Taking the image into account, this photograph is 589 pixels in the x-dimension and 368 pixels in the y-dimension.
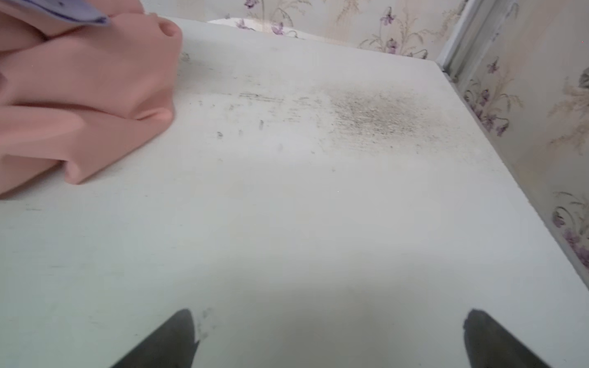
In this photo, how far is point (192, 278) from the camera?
0.178 meters

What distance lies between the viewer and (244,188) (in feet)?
0.726

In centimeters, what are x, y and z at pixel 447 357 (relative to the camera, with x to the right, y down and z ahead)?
(9.1, 9.6, 16.1)

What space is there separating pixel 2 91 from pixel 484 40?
1.790 feet

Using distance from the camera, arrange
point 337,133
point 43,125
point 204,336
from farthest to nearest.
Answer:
point 337,133, point 43,125, point 204,336

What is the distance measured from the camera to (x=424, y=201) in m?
0.232

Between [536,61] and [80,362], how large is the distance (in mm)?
506

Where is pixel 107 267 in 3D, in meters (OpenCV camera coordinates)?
(-0.106, 0.044, 0.177)

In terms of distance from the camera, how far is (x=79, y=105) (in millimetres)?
205

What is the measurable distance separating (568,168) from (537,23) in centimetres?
18.6

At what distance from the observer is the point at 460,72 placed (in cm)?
44.0

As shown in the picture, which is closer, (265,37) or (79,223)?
(79,223)

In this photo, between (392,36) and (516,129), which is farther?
(392,36)

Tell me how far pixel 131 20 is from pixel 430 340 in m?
0.269

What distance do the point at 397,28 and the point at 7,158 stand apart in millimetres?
469

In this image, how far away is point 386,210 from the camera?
22.2 centimetres

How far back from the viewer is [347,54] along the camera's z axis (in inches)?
15.25

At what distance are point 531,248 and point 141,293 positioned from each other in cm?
28.4

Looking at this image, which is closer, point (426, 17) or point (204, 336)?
point (204, 336)

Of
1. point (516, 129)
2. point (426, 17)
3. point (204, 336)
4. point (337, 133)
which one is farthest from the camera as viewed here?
point (426, 17)

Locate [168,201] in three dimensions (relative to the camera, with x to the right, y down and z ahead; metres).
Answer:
(-0.087, 0.010, 0.208)

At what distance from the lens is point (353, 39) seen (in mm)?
435

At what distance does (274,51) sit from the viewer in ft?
1.188
